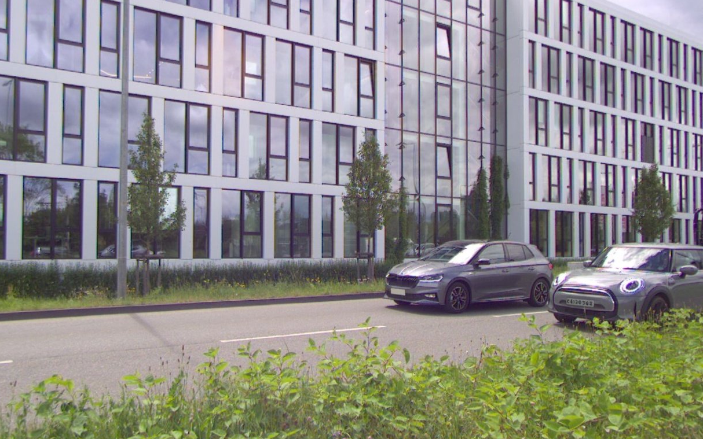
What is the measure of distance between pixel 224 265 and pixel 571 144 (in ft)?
91.6

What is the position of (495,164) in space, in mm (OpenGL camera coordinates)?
(9141, 3366, -38097)

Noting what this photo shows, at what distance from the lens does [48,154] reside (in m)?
20.3

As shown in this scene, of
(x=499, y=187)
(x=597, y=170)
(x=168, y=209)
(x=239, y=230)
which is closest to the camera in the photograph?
(x=168, y=209)

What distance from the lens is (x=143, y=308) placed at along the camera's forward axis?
10.4 metres

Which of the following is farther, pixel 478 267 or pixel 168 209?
pixel 168 209

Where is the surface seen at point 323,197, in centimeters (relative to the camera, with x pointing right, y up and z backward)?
(-147, 108, -2952)

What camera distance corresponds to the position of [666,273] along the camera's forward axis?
1023 centimetres

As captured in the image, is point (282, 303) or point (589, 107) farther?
point (589, 107)

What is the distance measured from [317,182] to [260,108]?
14.8ft

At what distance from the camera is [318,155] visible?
92.3 feet

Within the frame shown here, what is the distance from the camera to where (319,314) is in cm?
1042

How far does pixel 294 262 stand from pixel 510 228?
1792 centimetres

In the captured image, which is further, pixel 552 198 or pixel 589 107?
pixel 589 107

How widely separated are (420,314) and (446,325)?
3.51 feet

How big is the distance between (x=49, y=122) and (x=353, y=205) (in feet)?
40.5

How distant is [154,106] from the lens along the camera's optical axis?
75.4 ft

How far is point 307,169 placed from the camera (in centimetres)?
2804

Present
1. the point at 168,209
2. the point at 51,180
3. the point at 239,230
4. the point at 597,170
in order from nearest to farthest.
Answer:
the point at 168,209, the point at 51,180, the point at 239,230, the point at 597,170

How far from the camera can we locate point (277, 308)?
1096 cm

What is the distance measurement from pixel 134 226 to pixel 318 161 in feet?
37.8

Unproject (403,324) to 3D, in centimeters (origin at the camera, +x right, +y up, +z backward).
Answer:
(83, -165, -946)

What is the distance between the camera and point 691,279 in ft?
34.6
